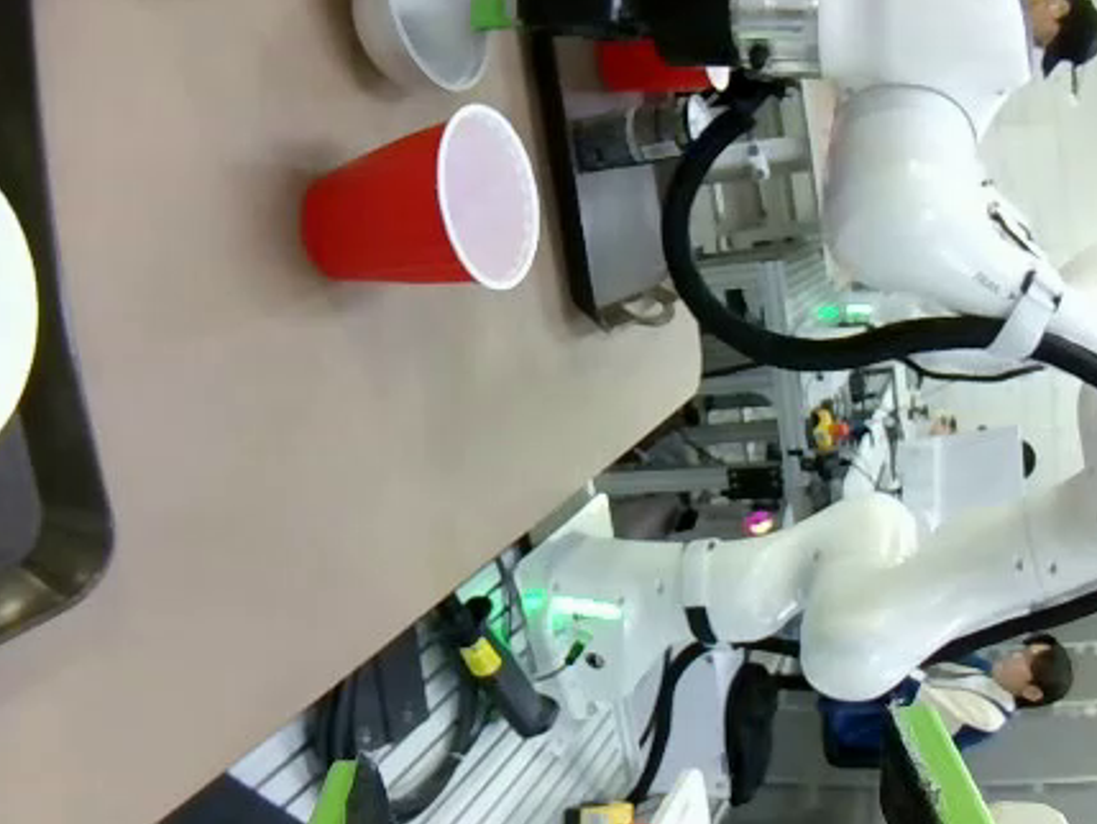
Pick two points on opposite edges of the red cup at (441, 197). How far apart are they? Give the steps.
Actual size ≈ 14.3 cm
Opposite edges: (305, 197), (535, 197)
Size in the image = 535 − 305 = 230 px
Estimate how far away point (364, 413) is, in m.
0.641
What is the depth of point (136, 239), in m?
0.430
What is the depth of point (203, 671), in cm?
46.1
